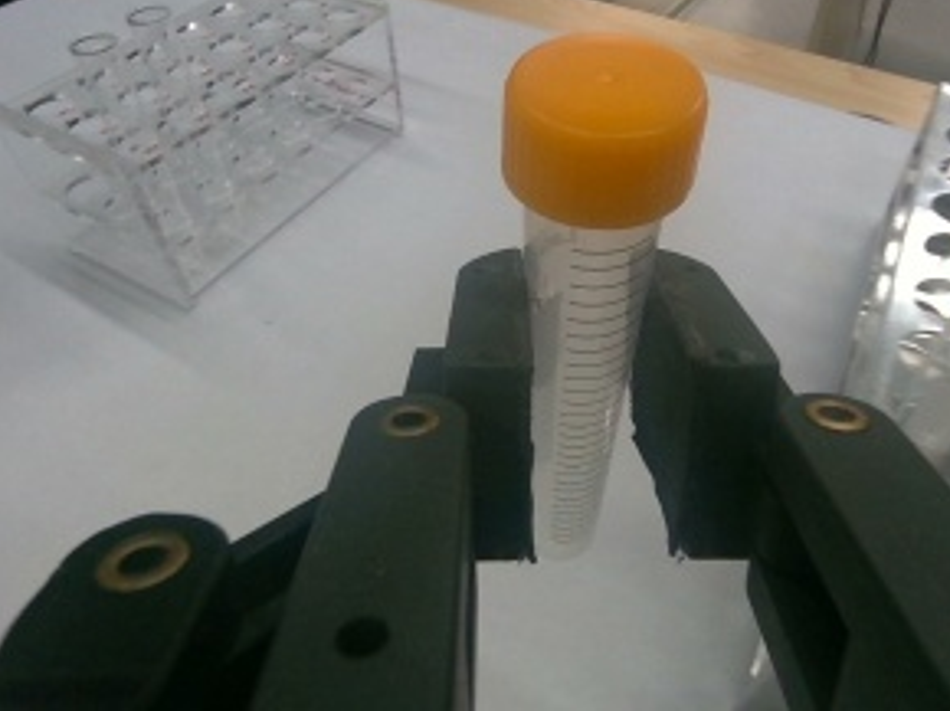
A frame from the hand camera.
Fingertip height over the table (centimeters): 13.4
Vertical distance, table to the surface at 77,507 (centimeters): 0.0
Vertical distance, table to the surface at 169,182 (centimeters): 5.4
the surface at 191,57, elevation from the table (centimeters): 6.8
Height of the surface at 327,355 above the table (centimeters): 0.0
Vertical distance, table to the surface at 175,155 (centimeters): 6.3
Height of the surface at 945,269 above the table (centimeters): 7.3
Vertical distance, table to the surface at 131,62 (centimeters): 6.9
